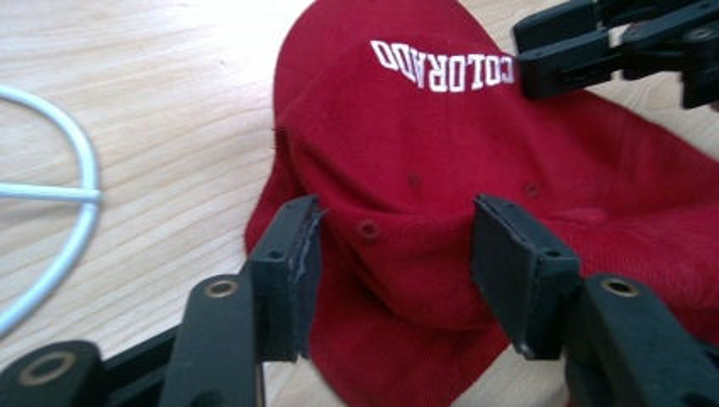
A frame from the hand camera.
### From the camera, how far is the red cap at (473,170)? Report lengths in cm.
16.9cm, roughly.

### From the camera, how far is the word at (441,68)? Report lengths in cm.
18.1cm, roughly.

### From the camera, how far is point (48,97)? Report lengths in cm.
17.6cm, roughly.

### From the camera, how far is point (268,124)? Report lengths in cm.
19.4cm, roughly.

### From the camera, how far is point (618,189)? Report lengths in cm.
17.9cm, roughly.

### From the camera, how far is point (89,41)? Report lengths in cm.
19.9cm, roughly.

